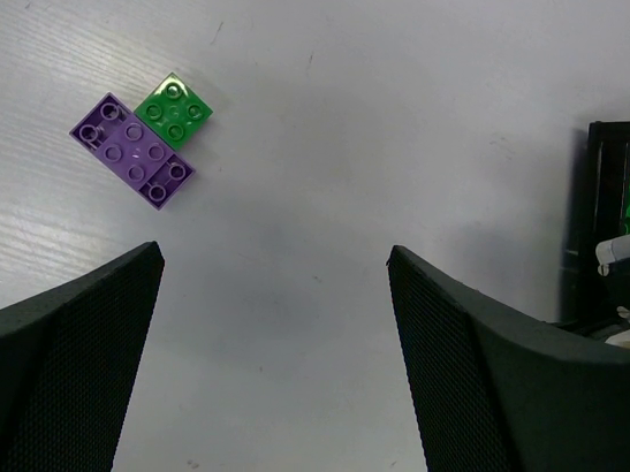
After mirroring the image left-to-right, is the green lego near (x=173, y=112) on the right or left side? right
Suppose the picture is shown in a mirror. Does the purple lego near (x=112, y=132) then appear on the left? no
